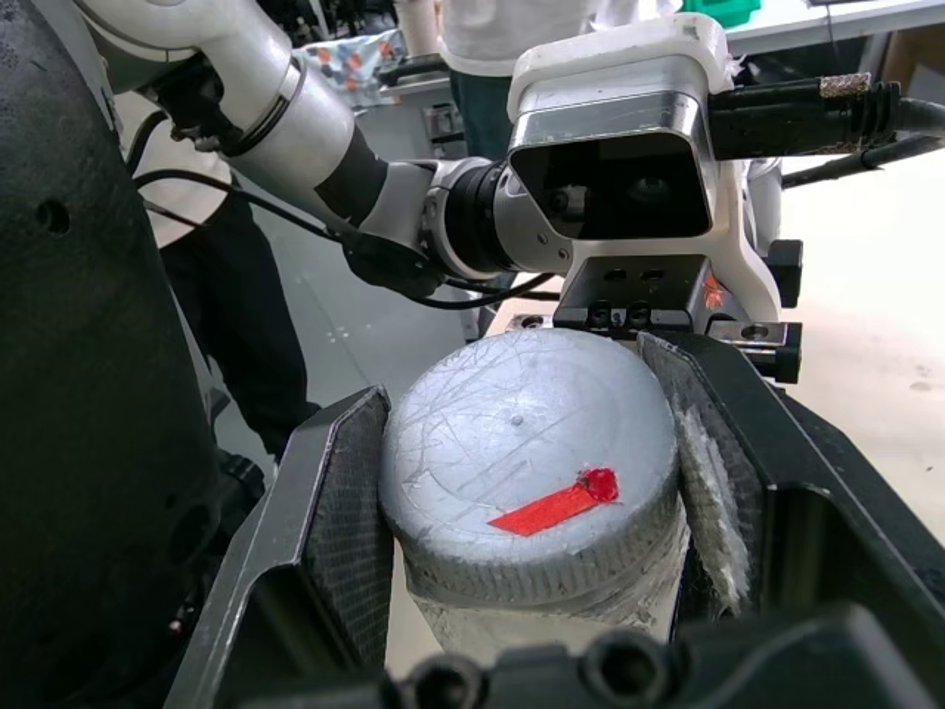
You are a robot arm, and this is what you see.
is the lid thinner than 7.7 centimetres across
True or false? true
